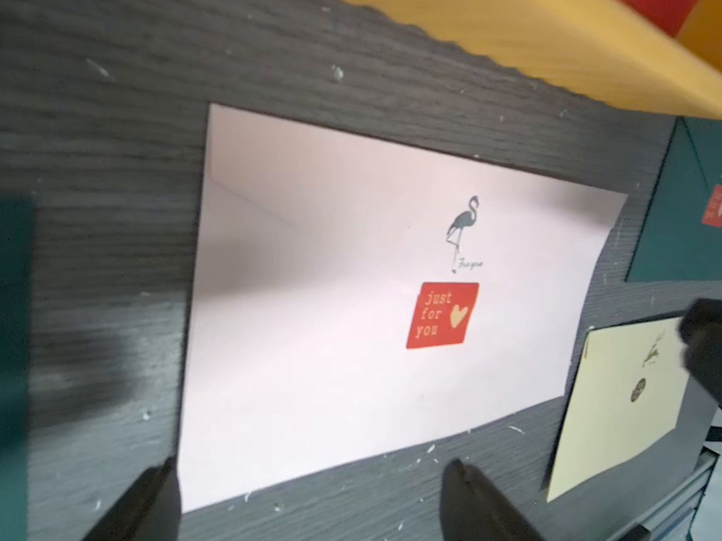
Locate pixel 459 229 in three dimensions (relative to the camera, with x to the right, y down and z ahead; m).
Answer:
(0.036, -0.015, 0.167)

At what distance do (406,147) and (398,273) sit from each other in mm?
41

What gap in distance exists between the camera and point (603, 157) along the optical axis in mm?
218

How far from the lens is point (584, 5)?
0.079m

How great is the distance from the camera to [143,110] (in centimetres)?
8.6

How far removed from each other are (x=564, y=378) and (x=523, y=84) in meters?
0.167

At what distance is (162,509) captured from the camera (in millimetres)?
84

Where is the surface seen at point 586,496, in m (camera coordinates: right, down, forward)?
(0.165, 0.159, 0.352)

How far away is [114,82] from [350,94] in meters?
0.062

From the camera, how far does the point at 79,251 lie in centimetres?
8.6

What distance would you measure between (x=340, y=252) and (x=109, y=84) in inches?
3.01

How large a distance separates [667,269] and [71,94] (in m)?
0.354

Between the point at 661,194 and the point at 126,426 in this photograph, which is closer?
the point at 126,426

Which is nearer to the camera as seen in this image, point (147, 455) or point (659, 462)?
point (147, 455)

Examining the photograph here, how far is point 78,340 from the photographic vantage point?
0.298ft

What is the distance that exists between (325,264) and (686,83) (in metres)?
0.098

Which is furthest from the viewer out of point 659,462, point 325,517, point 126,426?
point 659,462

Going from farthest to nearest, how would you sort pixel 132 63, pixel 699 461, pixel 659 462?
pixel 699 461 → pixel 659 462 → pixel 132 63

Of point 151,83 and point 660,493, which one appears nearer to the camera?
point 151,83

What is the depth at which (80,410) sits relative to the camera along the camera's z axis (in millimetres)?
96

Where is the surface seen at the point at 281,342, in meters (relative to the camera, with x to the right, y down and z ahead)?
(-0.025, 0.021, 0.129)

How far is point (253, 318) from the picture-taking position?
0.120 meters

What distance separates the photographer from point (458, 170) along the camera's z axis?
15.7cm
